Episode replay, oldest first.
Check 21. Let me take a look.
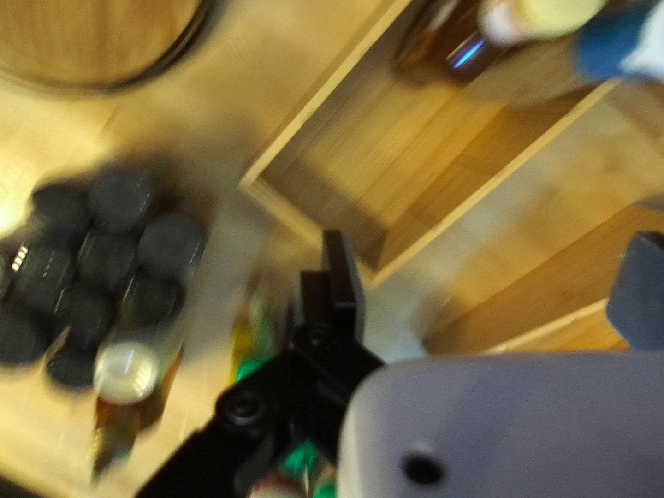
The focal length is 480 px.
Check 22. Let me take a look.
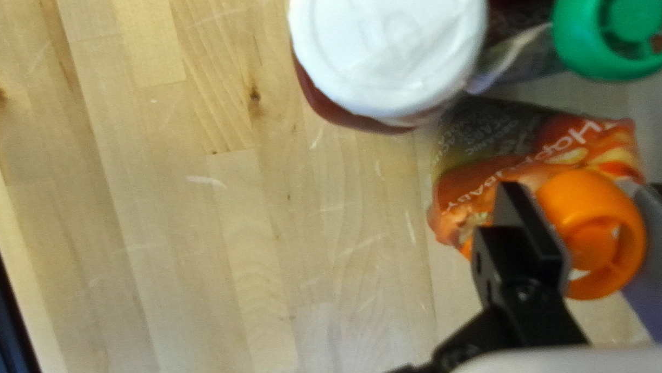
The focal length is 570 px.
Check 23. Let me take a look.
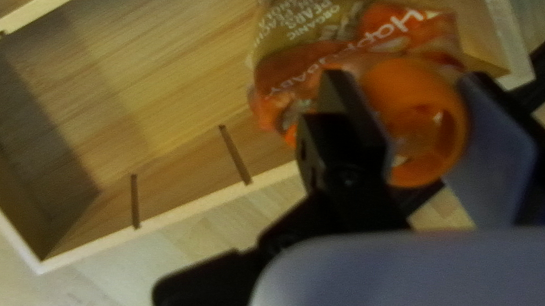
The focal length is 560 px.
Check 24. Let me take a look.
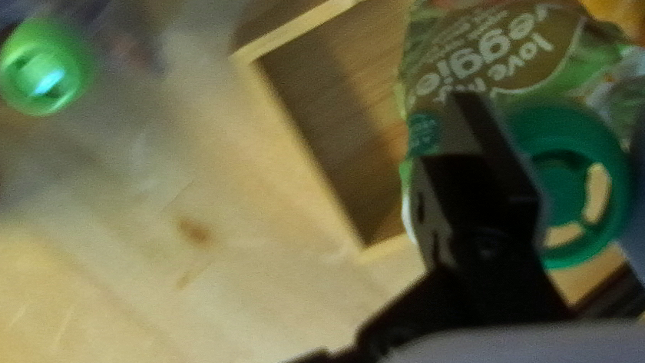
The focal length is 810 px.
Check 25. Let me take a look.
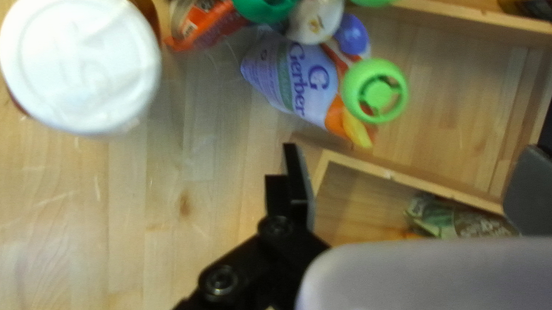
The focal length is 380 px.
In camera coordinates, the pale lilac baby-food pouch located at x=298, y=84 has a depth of 23.3cm.
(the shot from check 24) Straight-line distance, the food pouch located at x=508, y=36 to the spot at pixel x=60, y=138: 30.9cm.
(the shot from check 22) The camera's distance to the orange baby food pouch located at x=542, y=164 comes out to 19.3cm.
